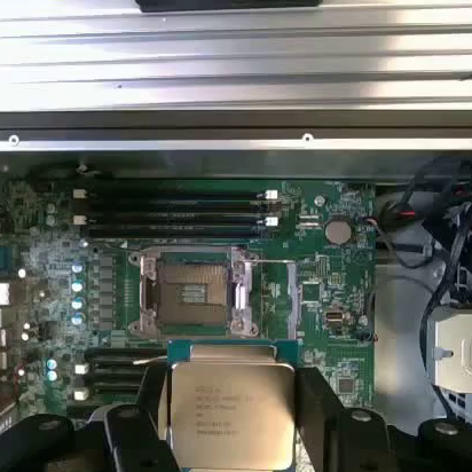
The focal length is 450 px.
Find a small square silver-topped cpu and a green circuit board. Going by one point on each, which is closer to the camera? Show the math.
Small square silver-topped cpu: at (231, 408), depth ~ 13.4 cm
Green circuit board: at (313, 264), depth ~ 35.6 cm
Compare the depths: 13.4 < 35.6
Answer: small square silver-topped cpu
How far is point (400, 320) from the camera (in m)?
0.367
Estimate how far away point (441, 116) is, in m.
0.203
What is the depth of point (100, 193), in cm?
36.0
